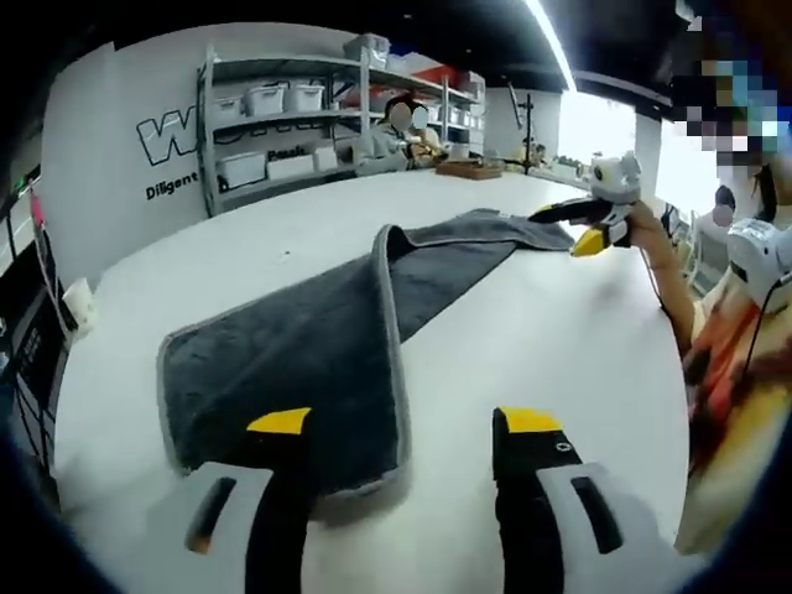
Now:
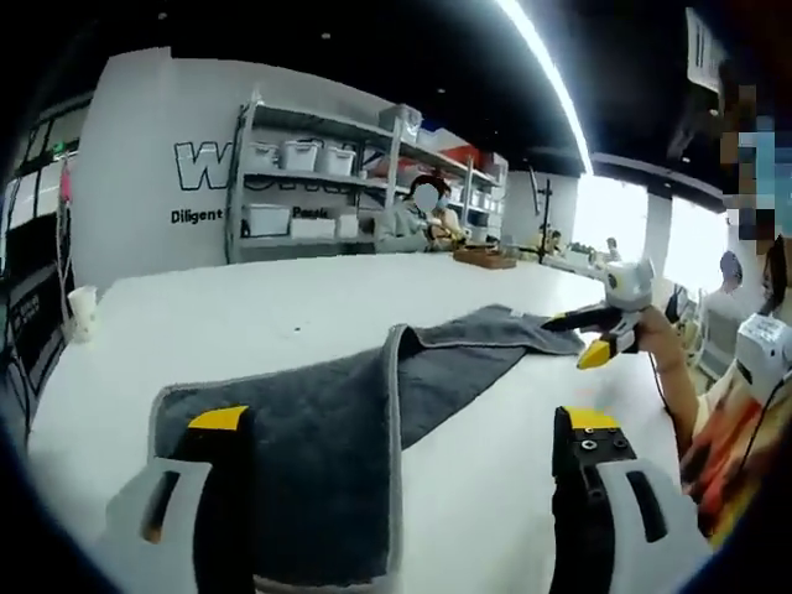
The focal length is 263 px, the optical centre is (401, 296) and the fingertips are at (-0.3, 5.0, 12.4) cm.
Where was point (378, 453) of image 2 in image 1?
[376, 345]
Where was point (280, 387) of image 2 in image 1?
[275, 306]
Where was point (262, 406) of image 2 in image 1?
[259, 327]
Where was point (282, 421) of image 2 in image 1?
[279, 334]
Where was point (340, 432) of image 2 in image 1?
[338, 332]
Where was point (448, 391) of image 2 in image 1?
[442, 284]
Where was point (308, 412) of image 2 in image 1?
[304, 320]
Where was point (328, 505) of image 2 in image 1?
[335, 408]
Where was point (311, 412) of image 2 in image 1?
[307, 319]
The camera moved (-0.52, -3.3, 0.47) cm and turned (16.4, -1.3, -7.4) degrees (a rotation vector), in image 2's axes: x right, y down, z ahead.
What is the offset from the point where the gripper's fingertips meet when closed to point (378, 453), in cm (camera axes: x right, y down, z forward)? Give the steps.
In image 1: (376, 345)
Lens distortion: too large to triangulate
Estimated depth ≈ 19.0 cm
Right of the camera ≈ -1.9 cm
Down from the camera ≈ 13.1 cm
From the fingertips = (right, down, depth) − fingertips = (-1.9, 13.1, 19.0) − (-0.3, 5.0, 12.4) = (-1.6, 8.1, 6.6) cm
Is that point where the fingertips would close? no
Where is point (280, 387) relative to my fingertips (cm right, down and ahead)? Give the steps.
In image 1: (275, 306)
Lens distortion: too large to triangulate
Estimated depth ≈ 24.6 cm
Right of the camera ≈ -12.9 cm
Down from the camera ≈ 9.7 cm
From the fingertips = (right, down, depth) − fingertips = (-12.9, 9.7, 24.6) − (-0.3, 5.0, 12.4) = (-12.6, 4.7, 12.2) cm
Is that point where the fingertips would close? no
